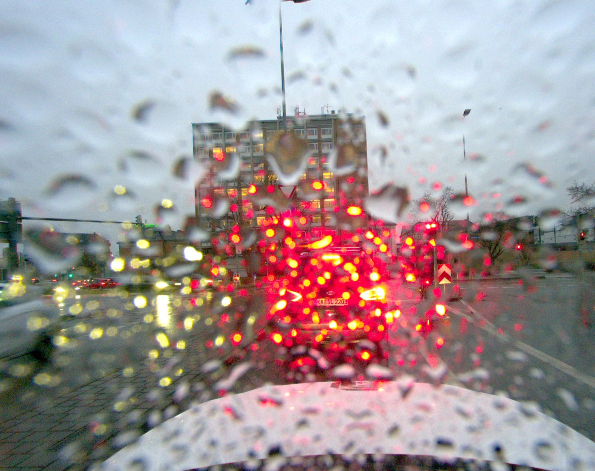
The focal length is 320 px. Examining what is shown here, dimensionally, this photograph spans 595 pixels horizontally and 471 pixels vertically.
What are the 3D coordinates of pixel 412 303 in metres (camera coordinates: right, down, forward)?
(4.59, 2.63, 11.82)

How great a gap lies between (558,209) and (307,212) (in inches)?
1849

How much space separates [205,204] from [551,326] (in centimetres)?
8324

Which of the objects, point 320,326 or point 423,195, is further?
point 423,195

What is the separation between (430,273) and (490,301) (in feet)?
7.95

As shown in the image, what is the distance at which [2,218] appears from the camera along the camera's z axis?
21.2 metres

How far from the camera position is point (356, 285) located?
4.77 meters

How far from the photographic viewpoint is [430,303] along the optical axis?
11.5 meters

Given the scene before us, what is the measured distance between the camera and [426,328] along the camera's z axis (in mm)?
11376

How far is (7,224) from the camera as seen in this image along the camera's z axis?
2124 centimetres

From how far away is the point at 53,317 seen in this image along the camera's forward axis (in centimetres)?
661

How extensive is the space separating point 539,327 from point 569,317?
1.77 meters

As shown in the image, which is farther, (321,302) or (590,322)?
(590,322)

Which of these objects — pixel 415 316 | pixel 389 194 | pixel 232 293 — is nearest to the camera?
pixel 415 316

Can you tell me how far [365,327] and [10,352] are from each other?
5452 millimetres

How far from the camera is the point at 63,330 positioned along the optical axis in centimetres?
659

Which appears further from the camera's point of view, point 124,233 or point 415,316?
point 124,233

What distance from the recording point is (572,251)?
46615 millimetres

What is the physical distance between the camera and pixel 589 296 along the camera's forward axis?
381 inches

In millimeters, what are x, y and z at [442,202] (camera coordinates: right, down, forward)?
(7032, -1597, 14476)

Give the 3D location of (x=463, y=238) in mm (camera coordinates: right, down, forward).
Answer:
(7923, 90, 14000)

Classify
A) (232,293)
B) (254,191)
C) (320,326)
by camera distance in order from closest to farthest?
(320,326) < (254,191) < (232,293)

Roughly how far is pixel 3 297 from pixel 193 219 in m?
80.7
